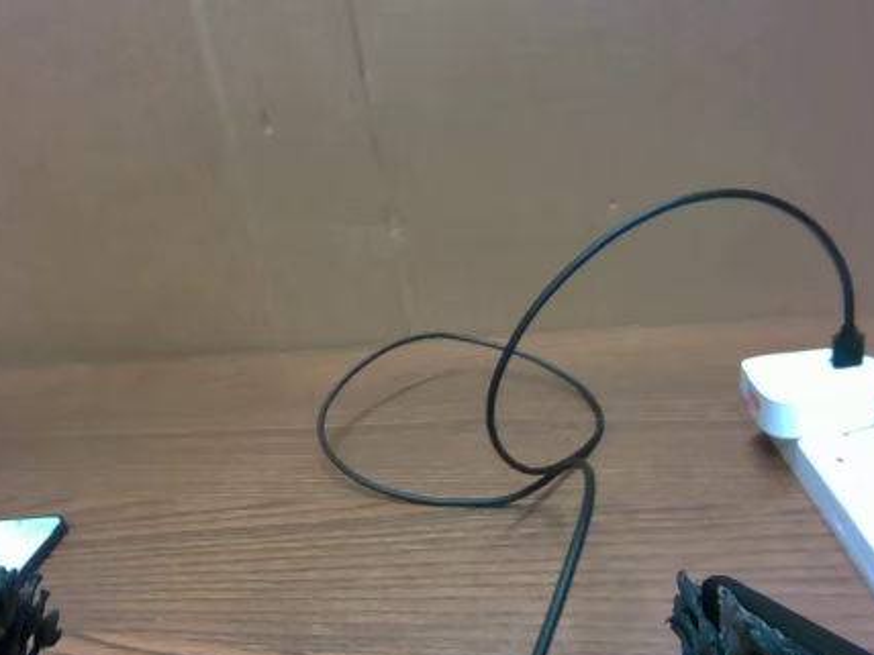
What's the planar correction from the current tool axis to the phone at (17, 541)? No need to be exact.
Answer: It's 24 centimetres to the left and 22 centimetres down in the gripper's frame.
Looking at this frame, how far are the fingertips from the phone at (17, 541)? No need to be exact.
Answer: The phone at (17, 541) is 43 centimetres away.
